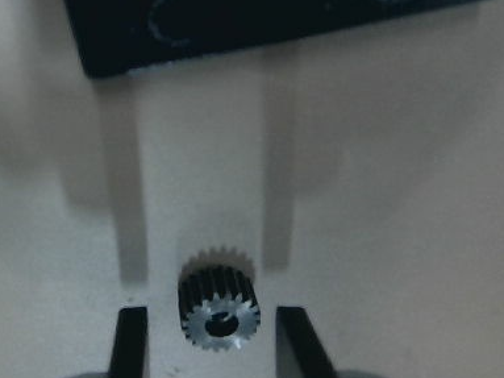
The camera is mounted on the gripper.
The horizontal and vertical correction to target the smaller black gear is 1 mm to the right and 13 mm up.
